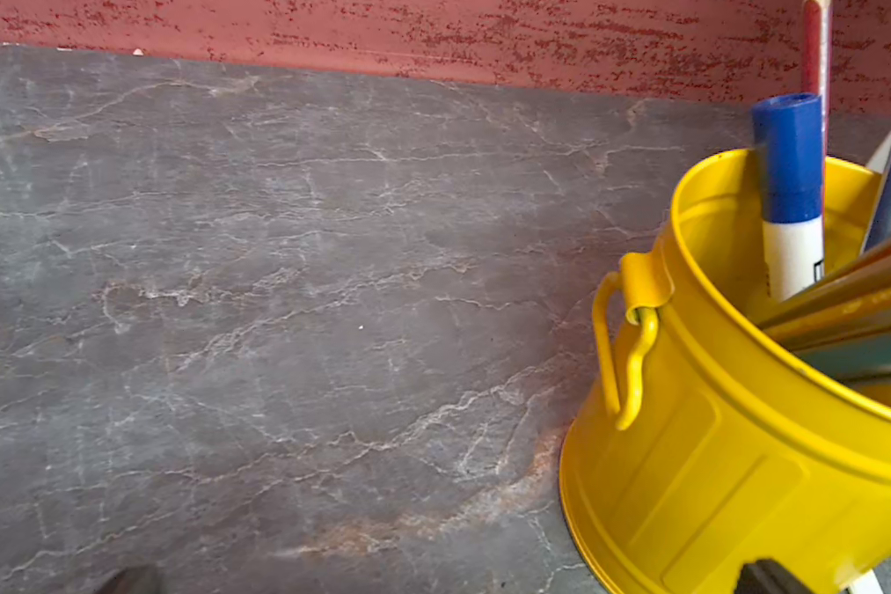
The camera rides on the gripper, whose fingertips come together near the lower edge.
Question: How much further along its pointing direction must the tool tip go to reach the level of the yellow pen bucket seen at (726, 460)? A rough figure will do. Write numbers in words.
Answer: forty-two millimetres

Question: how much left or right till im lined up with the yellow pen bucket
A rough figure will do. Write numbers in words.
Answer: right sixty-six millimetres

